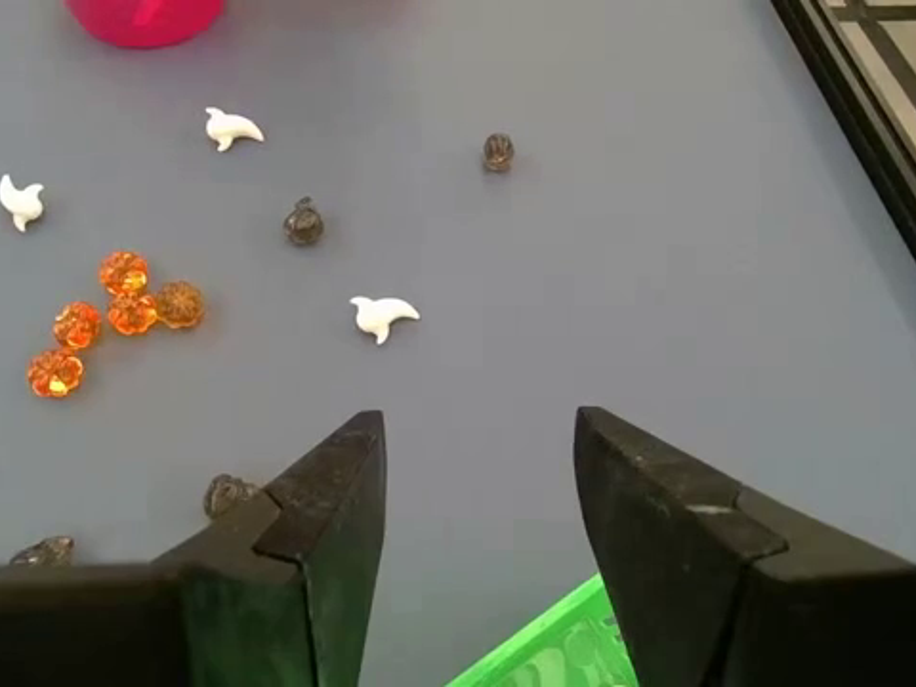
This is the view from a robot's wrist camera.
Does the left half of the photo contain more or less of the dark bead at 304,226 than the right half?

More

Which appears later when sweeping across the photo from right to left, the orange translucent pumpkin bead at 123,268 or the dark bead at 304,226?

The orange translucent pumpkin bead

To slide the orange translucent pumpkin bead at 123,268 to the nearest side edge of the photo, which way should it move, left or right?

Left

